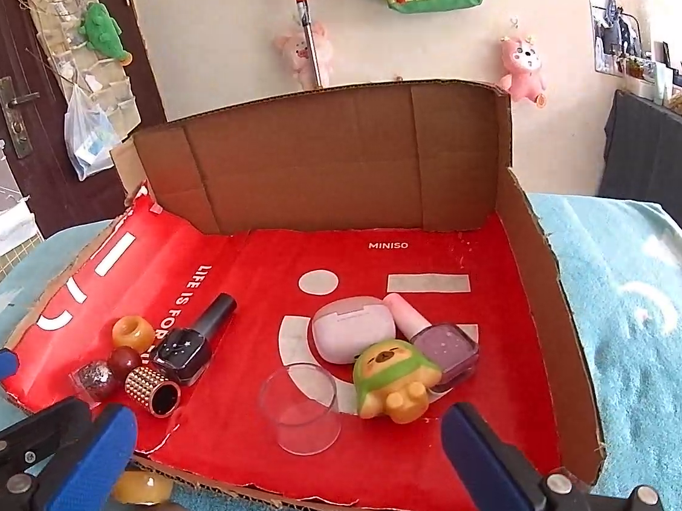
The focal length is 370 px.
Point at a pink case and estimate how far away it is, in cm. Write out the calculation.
Location: (350, 330)
Opposite edges: (315, 348), (386, 306)
Size in pixels = √((386 - 315)² + (348 - 306)²) = 82 px
Real size ≈ 5.2 cm
Distance = focal length × real size / size in pixels = 370 × 5.2 / 82 = 23.5 cm
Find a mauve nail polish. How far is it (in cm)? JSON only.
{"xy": [443, 345], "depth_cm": 19.8}
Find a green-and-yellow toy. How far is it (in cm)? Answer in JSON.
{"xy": [392, 377], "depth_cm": 17.3}
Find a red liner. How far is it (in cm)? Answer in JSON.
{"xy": [407, 266], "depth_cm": 29.2}
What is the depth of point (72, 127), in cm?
92.1
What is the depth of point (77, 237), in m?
0.544
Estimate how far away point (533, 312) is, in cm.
18.2
